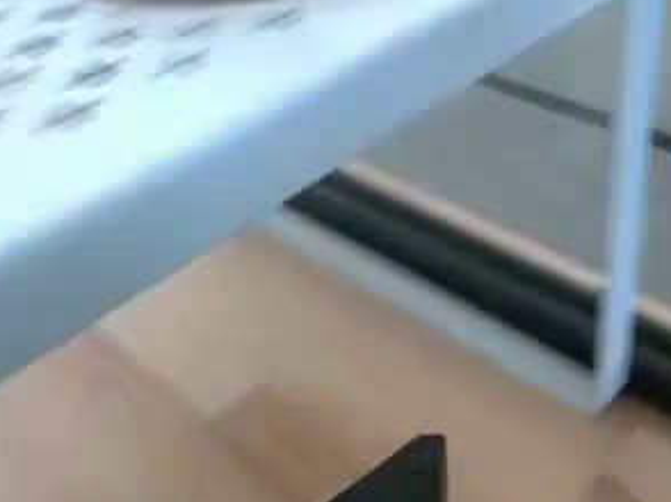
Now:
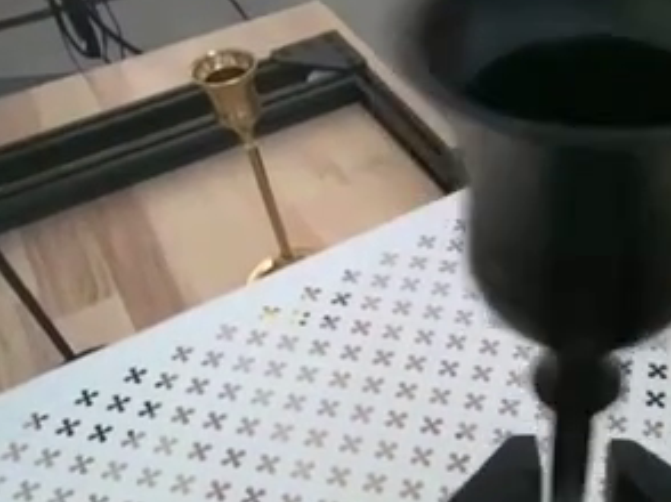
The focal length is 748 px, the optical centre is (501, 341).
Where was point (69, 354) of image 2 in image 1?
out of view
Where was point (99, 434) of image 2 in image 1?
out of view
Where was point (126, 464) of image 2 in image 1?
out of view
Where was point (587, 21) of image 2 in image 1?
moved
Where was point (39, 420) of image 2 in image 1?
out of view
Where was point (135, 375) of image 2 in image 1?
out of view
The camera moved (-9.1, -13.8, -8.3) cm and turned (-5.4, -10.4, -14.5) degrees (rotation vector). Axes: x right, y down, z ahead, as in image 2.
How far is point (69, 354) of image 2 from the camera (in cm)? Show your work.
Match in image 1: out of view, so can't triangulate
Depth ≈ 38.6 cm
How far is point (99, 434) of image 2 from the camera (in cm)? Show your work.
Match in image 1: out of view, so can't triangulate
Depth ≈ 23.1 cm
